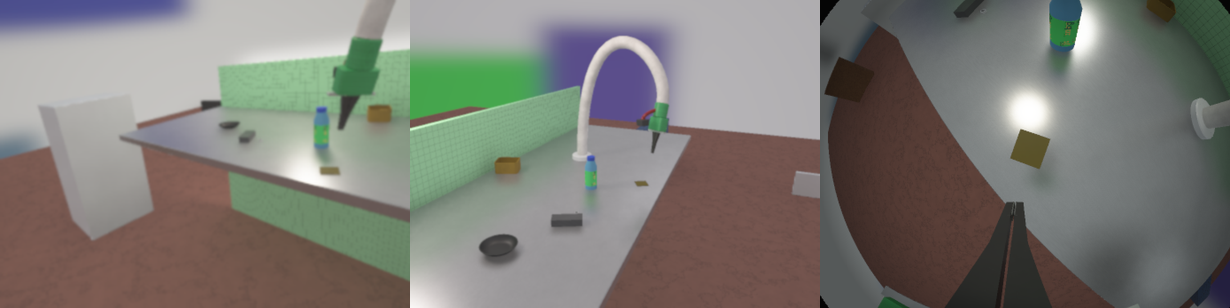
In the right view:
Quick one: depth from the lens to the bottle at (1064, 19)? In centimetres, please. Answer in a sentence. The bottle at (1064, 19) appears at a camera distance of 14.4 cm.
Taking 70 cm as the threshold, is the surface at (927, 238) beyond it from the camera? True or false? true
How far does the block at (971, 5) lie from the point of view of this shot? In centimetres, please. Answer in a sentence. From the lens, the block at (971, 5) is about 22.6 cm away.
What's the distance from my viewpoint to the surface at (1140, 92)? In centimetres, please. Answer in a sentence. The surface at (1140, 92) has a depth from the camera of 19.8 cm.
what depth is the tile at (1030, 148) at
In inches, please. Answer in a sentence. From the viewpoint of this photo, the tile at (1030, 148) is 8.7 in away.
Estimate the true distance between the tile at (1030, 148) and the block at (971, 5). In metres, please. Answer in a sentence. In the real scene, the tile at (1030, 148) and the block at (971, 5) are separated by 0.368 m, point to point.
